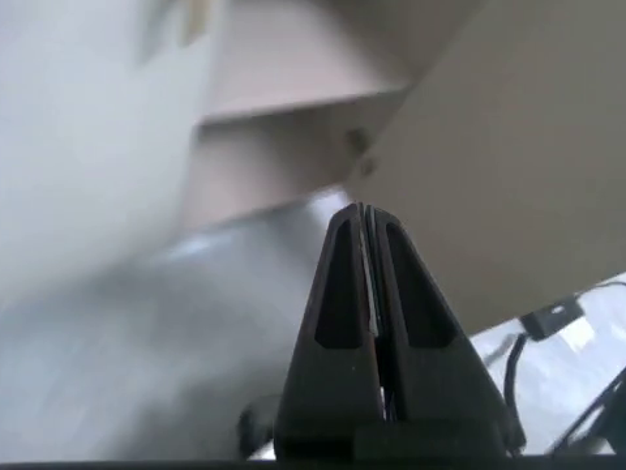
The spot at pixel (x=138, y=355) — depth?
Roughly 0.723 m from the viewpoint.
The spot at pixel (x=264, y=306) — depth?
Roughly 0.848 m from the viewpoint.
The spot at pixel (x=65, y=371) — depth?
Roughly 0.672 m from the viewpoint.
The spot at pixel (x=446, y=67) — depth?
Roughly 0.611 m from the viewpoint.
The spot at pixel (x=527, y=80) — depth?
Roughly 0.533 m from the viewpoint.
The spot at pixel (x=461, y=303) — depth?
Roughly 0.752 m from the viewpoint.
